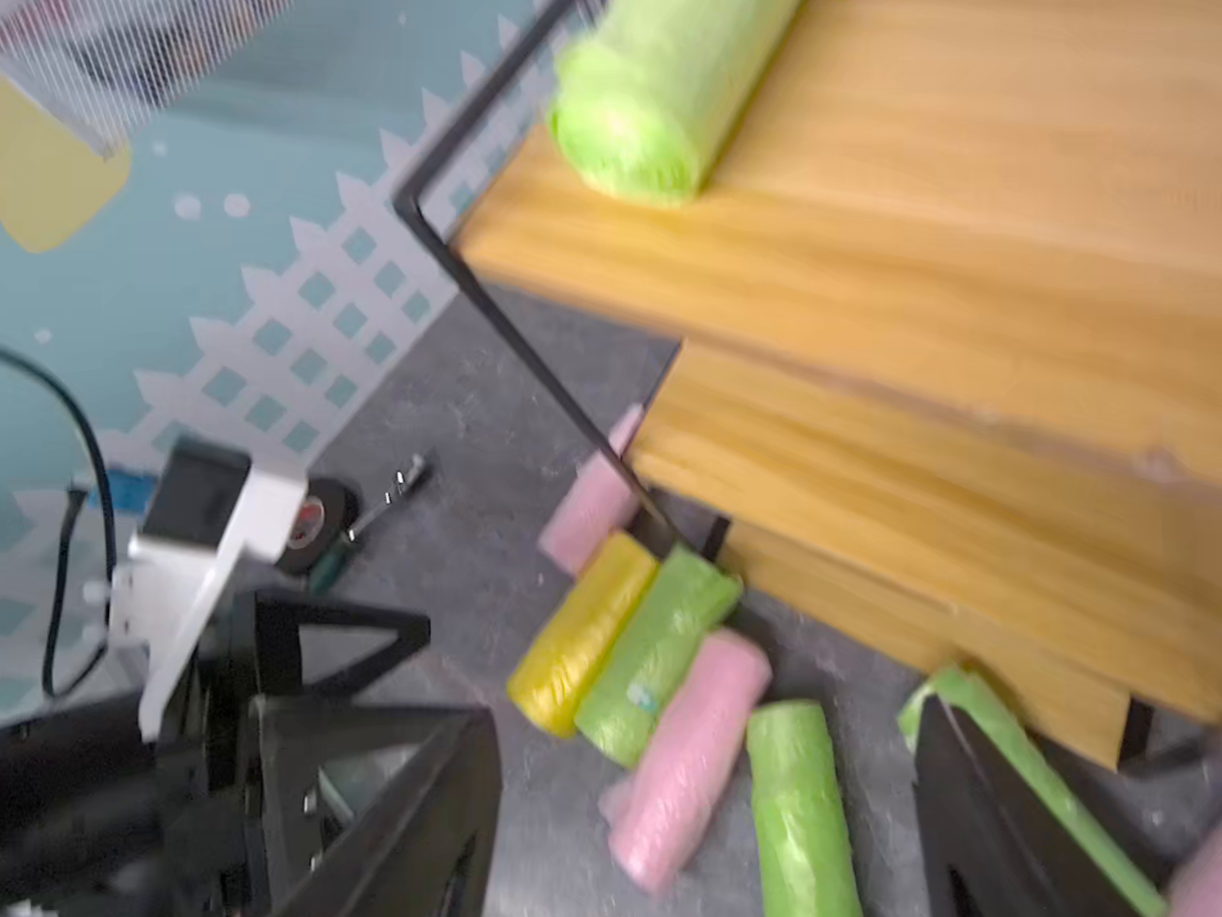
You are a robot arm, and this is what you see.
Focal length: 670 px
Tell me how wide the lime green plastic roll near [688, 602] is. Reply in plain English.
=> Roughly 2.0 inches.
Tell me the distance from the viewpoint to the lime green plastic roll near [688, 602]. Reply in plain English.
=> The camera is 18.4 inches from the lime green plastic roll near [688, 602].
